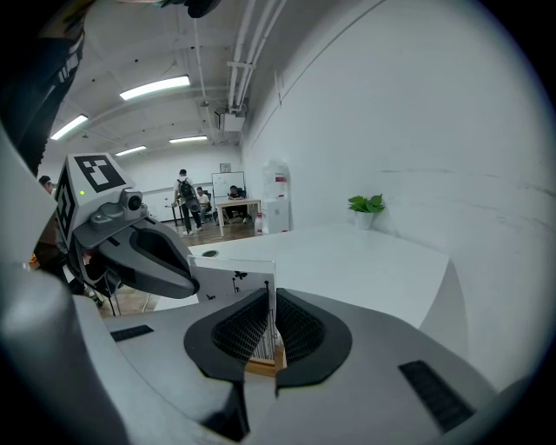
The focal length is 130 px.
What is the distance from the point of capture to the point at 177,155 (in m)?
3.686

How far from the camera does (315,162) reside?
891 mm

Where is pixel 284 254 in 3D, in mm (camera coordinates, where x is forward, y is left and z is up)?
(421, -24, -99)

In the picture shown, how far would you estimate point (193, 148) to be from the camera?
12.461ft

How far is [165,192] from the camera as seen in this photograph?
3.784 meters

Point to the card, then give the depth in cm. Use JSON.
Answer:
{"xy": [228, 281], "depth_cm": 10.9}

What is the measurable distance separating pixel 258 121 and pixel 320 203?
2.064 meters

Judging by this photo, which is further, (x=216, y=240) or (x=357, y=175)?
(x=216, y=240)

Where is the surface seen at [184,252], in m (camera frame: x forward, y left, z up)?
(0.149, 0.120, -0.037)

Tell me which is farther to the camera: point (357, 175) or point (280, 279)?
point (357, 175)

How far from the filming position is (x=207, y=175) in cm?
418.1

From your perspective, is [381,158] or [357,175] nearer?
[381,158]

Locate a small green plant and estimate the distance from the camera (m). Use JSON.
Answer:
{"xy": [365, 204], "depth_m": 0.533}

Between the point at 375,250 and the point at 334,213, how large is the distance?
46.4 cm

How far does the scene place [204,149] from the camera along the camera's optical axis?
3.928m

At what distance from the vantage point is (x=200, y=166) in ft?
13.234

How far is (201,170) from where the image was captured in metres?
4.083

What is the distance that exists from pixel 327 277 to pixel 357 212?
41.1 centimetres

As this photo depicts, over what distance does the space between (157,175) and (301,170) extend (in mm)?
5318
